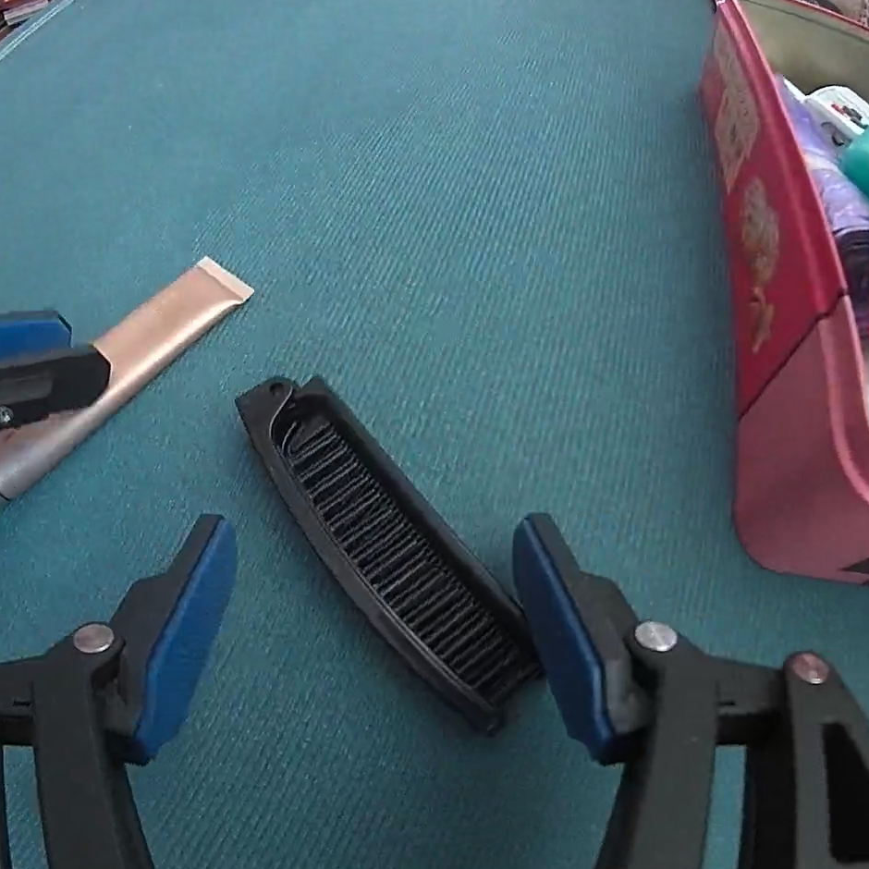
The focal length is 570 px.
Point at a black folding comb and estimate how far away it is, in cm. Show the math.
Pixel: (385, 554)
Edges: (340, 586), (432, 507)
Span in pixels = √((432 − 340)² + (586 − 507)²) = 121 px
True span ≈ 2.7 cm
Depth = focal length × true span ÷ span in pixels = 570 × 2.7 ÷ 121 = 12.7 cm
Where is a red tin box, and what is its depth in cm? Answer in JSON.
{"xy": [782, 350], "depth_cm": 11.3}
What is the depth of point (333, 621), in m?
0.126
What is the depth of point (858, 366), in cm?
7.9
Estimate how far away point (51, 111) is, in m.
0.291
